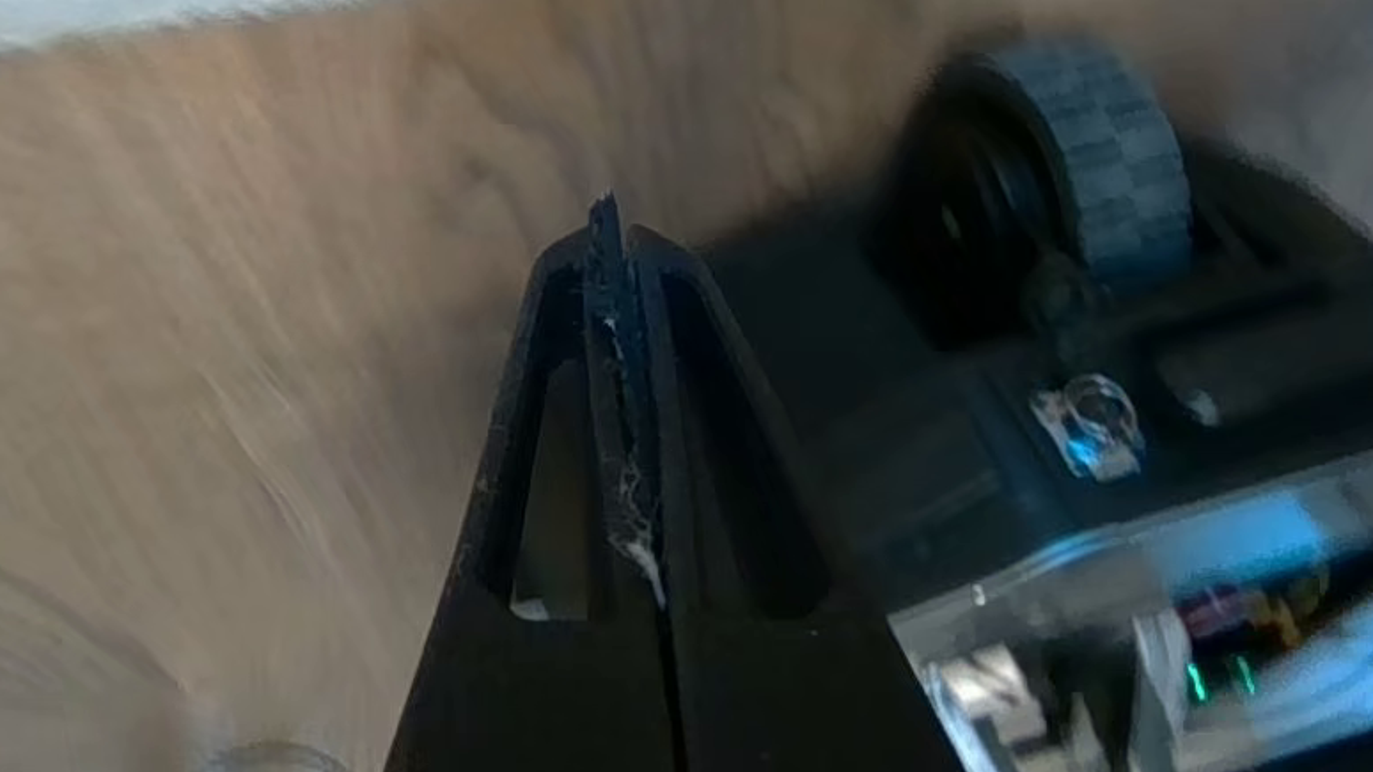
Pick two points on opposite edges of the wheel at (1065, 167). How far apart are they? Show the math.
Actual size ≈ 13.5 cm
Endpoints: (875, 231), (1173, 132)
Apparent size = √((1173 − 875)² + (231 − 132)²) = 314 px
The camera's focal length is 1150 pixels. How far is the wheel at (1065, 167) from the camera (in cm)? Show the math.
Distance from the camera = focal length × actual size / apparent size = 1150 × 13.5 / 314 = 49.4 cm
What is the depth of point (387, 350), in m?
0.614
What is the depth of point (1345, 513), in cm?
40.1
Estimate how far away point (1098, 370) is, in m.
0.409
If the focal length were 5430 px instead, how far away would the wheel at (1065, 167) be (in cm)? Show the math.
Distance from the camera = focal length × actual size / apparent size = 5430 × 13.5 / 314 = 233.5 cm
